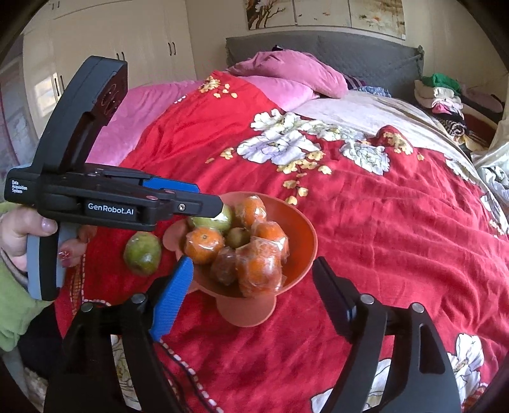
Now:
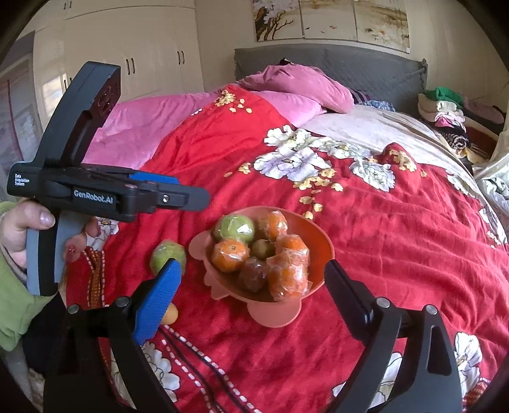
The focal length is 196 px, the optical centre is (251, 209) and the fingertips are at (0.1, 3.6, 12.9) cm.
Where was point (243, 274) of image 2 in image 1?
[215, 266]
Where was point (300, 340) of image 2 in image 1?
[276, 341]
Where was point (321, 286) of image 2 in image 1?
[301, 280]
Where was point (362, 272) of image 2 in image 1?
[351, 264]
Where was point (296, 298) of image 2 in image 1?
[268, 294]
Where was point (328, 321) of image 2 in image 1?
[308, 321]
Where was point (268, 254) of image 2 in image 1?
[241, 244]
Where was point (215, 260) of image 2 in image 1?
[186, 250]
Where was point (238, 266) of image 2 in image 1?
[210, 257]
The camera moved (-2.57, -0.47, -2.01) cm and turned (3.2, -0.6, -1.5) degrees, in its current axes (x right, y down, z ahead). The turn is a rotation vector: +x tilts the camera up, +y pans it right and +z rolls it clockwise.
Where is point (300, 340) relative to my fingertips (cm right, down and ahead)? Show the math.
Match in image 1: (276, 341)
Lens distortion: too large to triangulate
Depth by eye ≈ 13.9 cm
Right of the camera ≈ 4.3 cm
Down from the camera ≈ 11.4 cm
Offset = (right, down, depth) - fingertips = (4.3, 11.4, 13.9) - (0.1, 3.6, 12.9) = (4.2, 7.8, 1.0) cm
Between the fingers? no
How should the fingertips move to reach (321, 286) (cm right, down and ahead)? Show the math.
Match in image 1: (301, 280)
Lens distortion: too large to triangulate
Depth by eye ≈ 18.0 cm
Right of the camera ≈ 7.1 cm
Down from the camera ≈ 7.8 cm
Offset = (right, down, depth) - fingertips = (7.1, 7.8, 18.0) - (0.1, 3.6, 12.9) = (7.0, 4.2, 5.1) cm
Between the fingers? no
